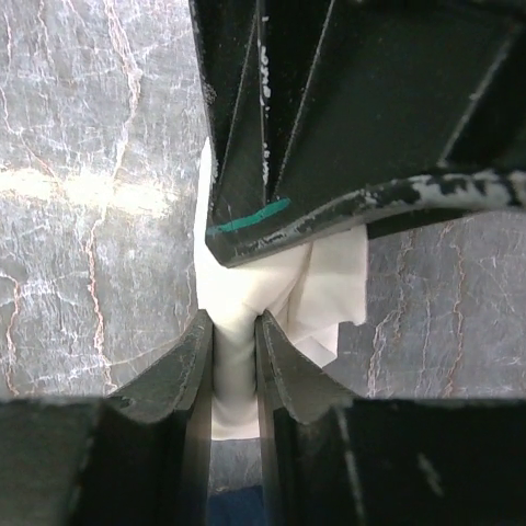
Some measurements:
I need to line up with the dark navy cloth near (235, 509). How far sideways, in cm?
0.1 cm left.
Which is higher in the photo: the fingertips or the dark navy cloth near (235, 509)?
The fingertips.
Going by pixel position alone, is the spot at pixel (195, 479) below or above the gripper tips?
Below.
